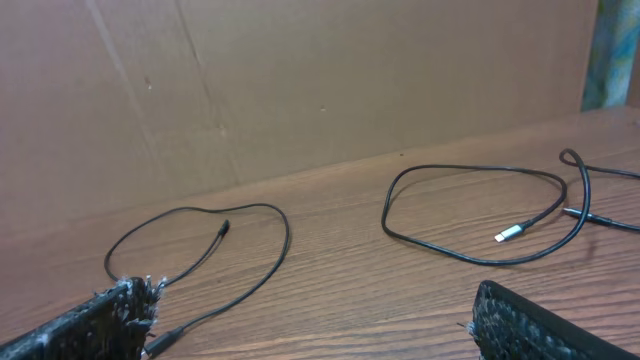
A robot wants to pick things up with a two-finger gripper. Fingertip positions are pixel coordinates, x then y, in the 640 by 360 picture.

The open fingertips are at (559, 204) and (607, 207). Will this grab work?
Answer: Yes

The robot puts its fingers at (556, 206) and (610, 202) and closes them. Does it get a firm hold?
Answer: Yes

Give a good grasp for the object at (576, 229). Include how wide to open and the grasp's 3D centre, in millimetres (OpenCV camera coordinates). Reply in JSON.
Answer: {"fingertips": [[564, 200], [600, 206]], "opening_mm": 30, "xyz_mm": [283, 27, 343]}

